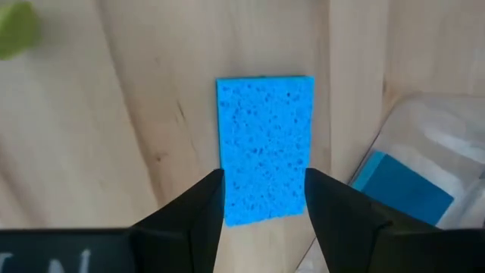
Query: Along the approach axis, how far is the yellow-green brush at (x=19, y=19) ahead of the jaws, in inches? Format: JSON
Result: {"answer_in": 1.6}
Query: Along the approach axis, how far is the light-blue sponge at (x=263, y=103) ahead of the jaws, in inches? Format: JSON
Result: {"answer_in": 2.2}
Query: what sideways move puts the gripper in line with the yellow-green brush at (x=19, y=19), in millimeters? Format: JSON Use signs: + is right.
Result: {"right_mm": -124}
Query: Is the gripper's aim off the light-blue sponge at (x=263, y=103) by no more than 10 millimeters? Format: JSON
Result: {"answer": false}
